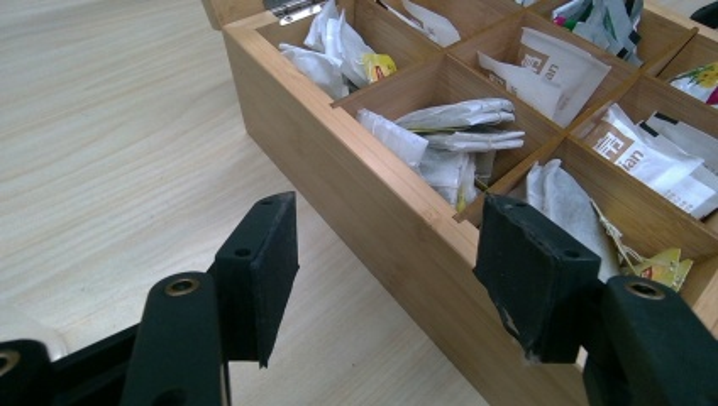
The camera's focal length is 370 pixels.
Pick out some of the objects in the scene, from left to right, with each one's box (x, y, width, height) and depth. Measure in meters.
1. wooden compartment box: [205, 0, 513, 404]; 0.137 m
2. clear plastic packet: [279, 44, 70, 56]; 0.170 m
3. clear plastic packet: [303, 0, 36, 52]; 0.183 m
4. clear plastic packet: [357, 108, 71, 65]; 0.146 m
5. yellow packet: [362, 54, 34, 29]; 0.189 m
6. clear plastic packet: [396, 98, 119, 34]; 0.150 m
7. white paper packet: [401, 0, 60, 47]; 0.223 m
8. clear plastic packet: [420, 149, 49, 57]; 0.159 m
9. clear plastic packet: [425, 132, 98, 20]; 0.151 m
10. clear plastic packet: [456, 154, 23, 57]; 0.160 m
11. clear plastic packet: [478, 52, 84, 66]; 0.191 m
12. clear plastic packet: [518, 27, 93, 100]; 0.197 m
13. clear plastic packet: [525, 159, 93, 122]; 0.146 m
14. clear plastic packet: [586, 105, 117, 90]; 0.173 m
15. yellow packet: [633, 249, 60, 42]; 0.140 m
16. white paper packet: [647, 112, 71, 64]; 0.176 m

